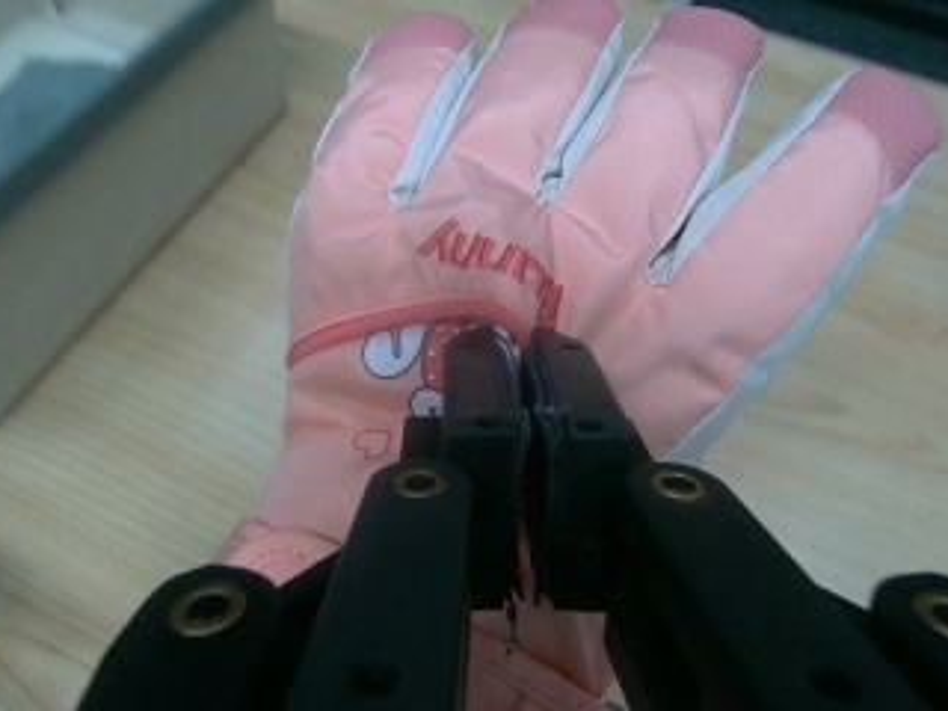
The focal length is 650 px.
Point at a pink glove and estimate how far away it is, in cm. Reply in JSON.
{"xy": [513, 199], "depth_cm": 12.8}
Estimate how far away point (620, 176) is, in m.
0.130
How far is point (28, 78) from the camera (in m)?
0.328
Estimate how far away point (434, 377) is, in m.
0.113
